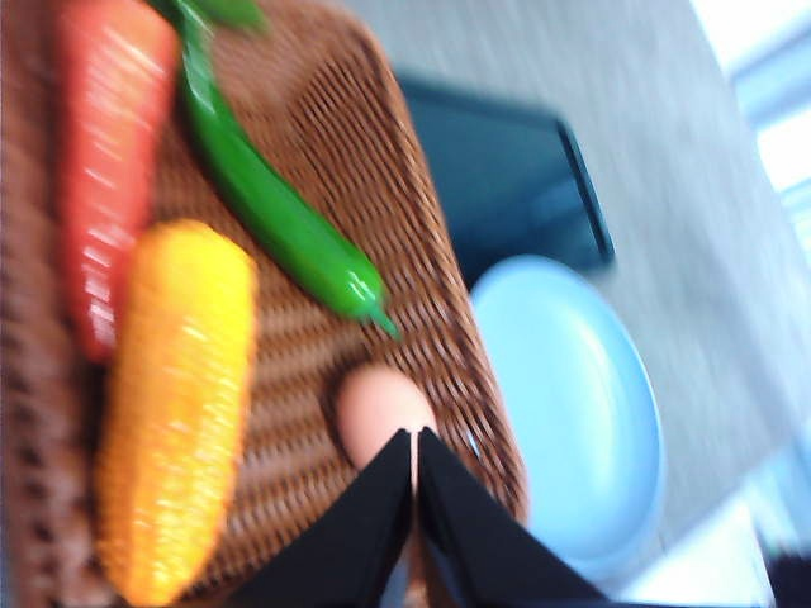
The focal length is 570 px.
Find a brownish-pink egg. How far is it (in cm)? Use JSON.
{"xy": [378, 404], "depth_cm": 25.7}
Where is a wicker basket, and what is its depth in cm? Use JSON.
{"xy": [311, 88], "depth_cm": 32.3}
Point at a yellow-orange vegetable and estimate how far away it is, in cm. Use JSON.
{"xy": [181, 370], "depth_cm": 20.2}
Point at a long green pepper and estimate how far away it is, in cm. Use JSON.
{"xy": [302, 241], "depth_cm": 27.1}
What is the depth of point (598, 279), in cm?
49.6
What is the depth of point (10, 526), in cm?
15.7
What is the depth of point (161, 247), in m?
0.214
